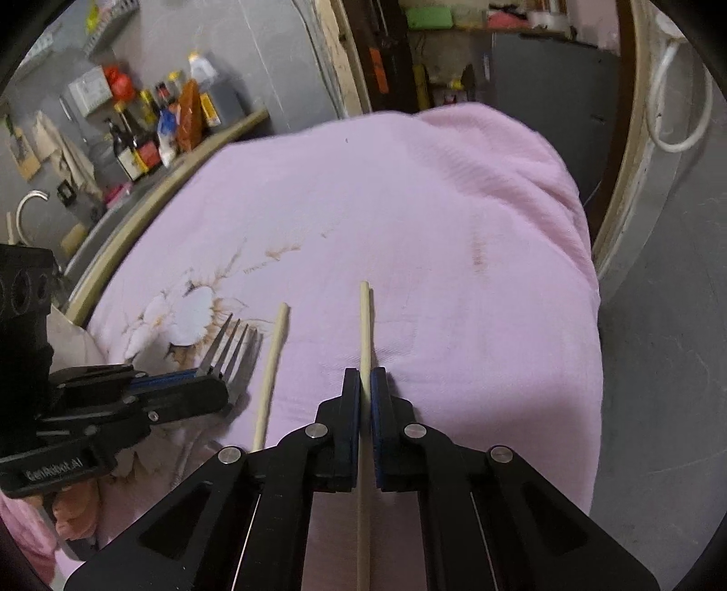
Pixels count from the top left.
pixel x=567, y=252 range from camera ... 12.8 cm.
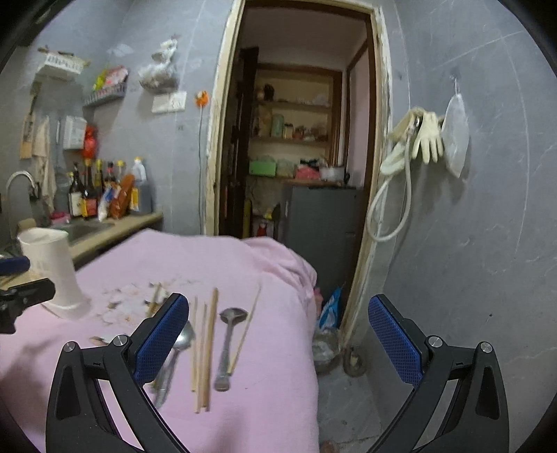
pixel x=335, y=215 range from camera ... 124.0 cm.
